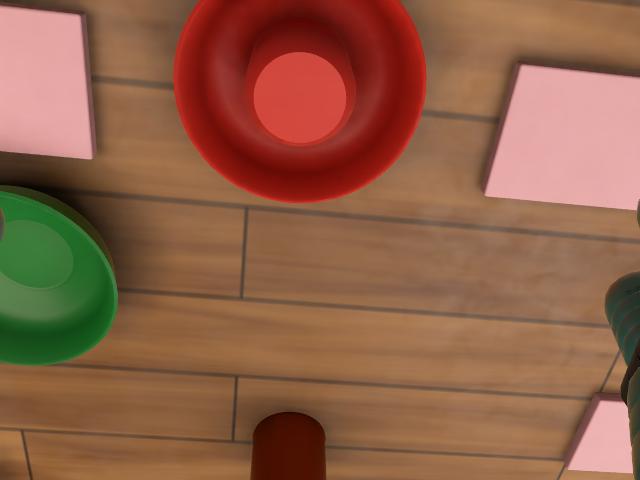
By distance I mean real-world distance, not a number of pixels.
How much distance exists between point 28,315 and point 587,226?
16.39 inches

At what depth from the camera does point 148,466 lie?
1.809ft

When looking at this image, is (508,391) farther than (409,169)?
Yes

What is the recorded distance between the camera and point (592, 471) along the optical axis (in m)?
0.573

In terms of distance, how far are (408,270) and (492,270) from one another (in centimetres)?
6.4

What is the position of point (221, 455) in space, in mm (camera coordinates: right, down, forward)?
(-91, 198, 547)

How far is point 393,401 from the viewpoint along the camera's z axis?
518mm

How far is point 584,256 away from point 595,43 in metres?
0.158

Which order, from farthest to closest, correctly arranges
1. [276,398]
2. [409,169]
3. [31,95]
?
[276,398]
[409,169]
[31,95]

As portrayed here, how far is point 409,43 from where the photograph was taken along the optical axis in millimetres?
324

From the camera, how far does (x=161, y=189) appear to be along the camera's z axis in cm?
40.8

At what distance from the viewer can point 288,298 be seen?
0.458 m

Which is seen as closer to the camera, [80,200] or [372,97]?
[372,97]

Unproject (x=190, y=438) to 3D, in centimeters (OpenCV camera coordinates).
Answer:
(-11.6, 17.8, 53.4)

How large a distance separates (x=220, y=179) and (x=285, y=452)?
23.1 cm

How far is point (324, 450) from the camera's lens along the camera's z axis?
1.689ft

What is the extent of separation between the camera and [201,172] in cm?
40.3

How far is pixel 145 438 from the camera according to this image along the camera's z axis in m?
0.532

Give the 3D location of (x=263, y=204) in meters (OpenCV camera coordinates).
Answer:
(-0.040, -0.025, 0.416)

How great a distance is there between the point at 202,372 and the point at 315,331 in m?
0.103

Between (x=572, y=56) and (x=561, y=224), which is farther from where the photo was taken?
(x=561, y=224)

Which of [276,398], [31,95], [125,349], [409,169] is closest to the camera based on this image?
[31,95]

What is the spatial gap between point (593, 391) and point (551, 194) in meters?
0.214
